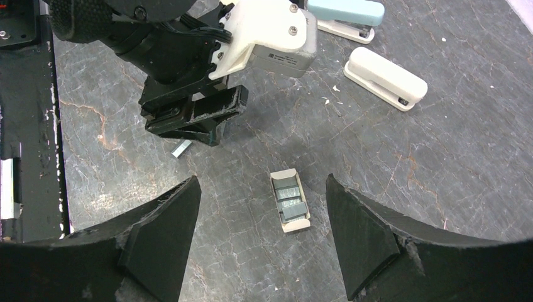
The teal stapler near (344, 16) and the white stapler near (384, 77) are 10 cm apart.
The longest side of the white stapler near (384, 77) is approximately 10 cm.
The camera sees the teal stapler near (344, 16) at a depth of 37 cm.
